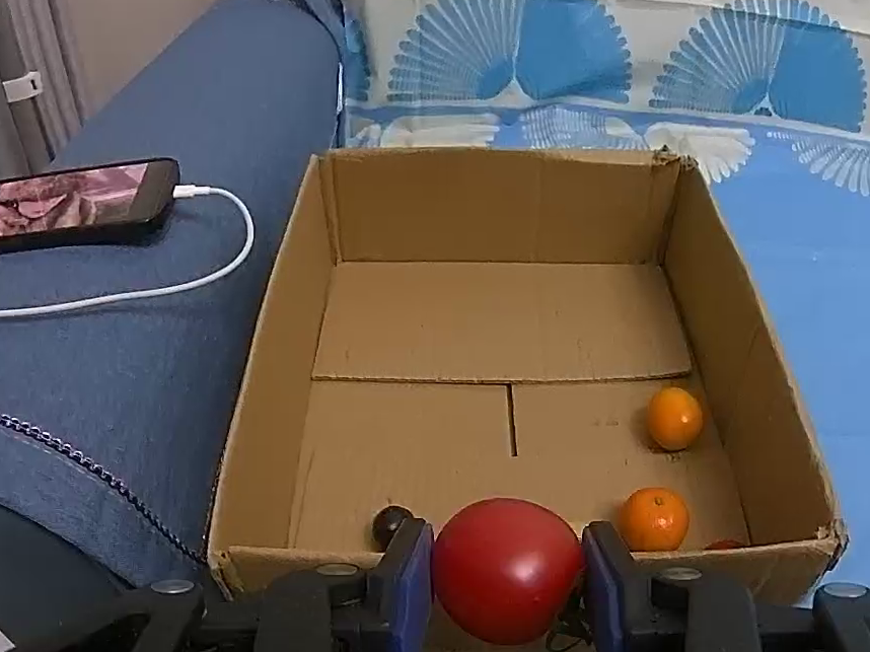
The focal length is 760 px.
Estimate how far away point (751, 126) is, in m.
0.837
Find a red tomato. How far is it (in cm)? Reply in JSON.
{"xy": [507, 559], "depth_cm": 13.6}
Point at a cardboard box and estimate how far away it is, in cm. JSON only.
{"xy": [473, 326], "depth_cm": 55.5}
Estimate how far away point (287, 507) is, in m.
0.419
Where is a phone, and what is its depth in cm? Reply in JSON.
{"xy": [106, 202], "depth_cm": 40.8}
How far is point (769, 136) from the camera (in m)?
0.827
